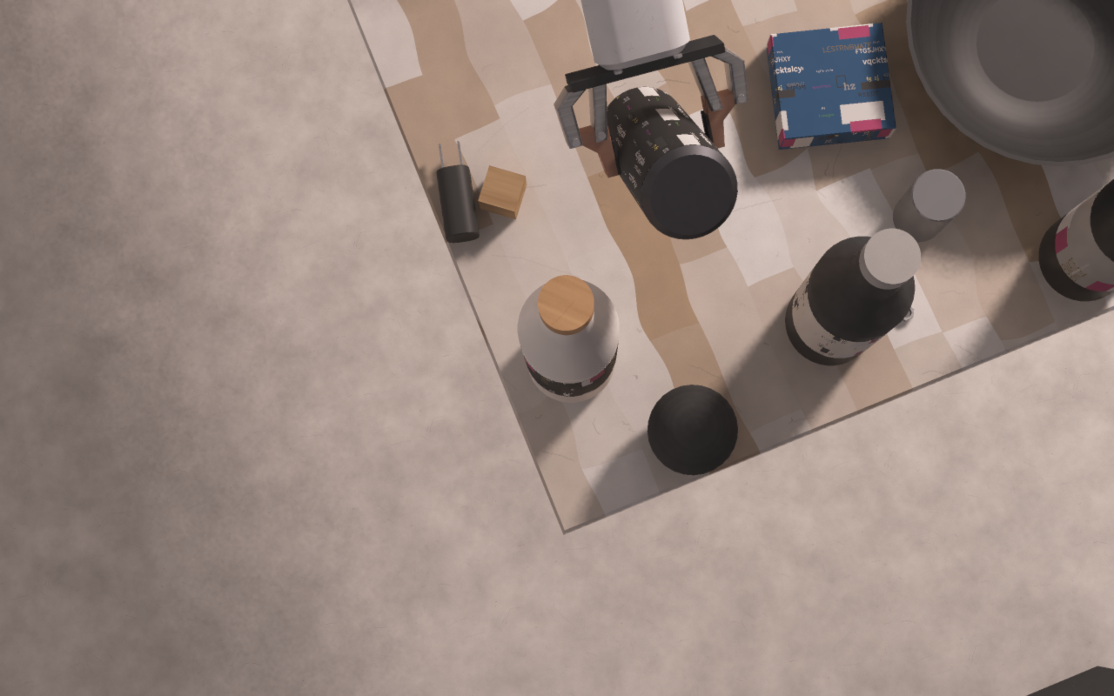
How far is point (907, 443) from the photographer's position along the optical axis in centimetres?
193.6

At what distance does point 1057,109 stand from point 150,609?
1.251 metres

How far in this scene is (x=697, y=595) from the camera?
6.292 feet

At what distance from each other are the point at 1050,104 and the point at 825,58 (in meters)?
0.158

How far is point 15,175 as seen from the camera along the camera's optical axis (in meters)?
2.003

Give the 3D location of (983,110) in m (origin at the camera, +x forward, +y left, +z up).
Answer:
(1.102, -0.287, 0.160)

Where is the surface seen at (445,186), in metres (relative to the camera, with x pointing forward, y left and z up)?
(1.088, 0.074, 0.107)

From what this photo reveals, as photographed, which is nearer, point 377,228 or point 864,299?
point 864,299

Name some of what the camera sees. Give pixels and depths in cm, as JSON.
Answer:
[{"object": "ball", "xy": [692, 430], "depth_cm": 103.0}, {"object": "can", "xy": [670, 164], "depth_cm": 86.3}]

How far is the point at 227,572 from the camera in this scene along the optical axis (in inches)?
76.11

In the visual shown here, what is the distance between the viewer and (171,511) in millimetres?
1944

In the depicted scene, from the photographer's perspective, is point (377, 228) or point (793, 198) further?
point (377, 228)

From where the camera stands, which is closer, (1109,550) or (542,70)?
(542,70)

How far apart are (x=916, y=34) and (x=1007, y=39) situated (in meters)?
0.077

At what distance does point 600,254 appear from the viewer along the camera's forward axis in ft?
3.628

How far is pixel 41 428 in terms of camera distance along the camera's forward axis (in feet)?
6.433

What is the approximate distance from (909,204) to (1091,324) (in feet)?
3.264

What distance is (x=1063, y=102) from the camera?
1108mm
